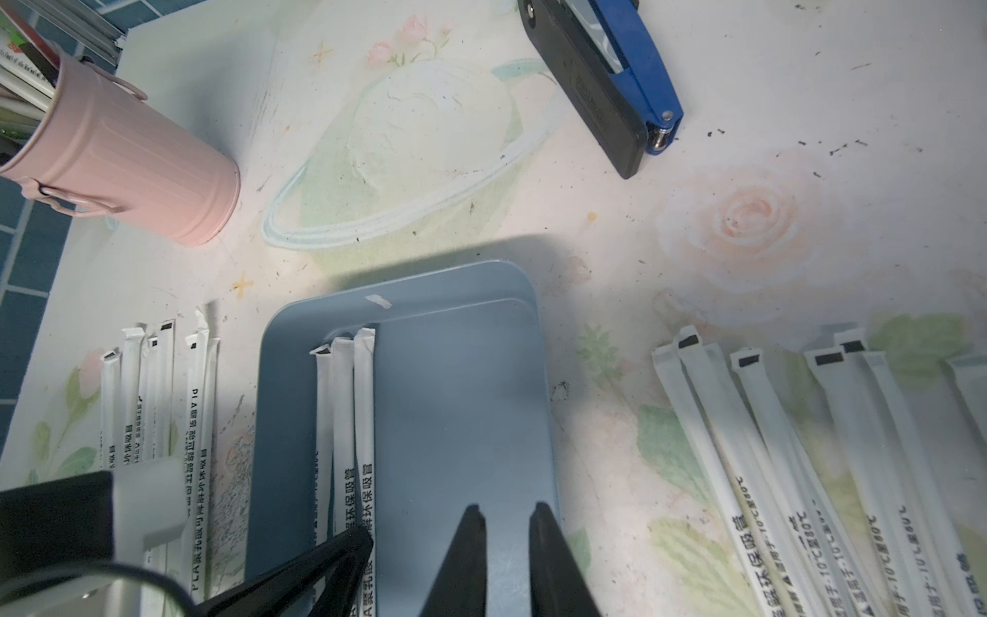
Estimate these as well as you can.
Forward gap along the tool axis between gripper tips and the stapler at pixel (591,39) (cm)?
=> 21.3
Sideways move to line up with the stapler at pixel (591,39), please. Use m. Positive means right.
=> 0.059
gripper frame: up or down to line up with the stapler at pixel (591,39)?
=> up
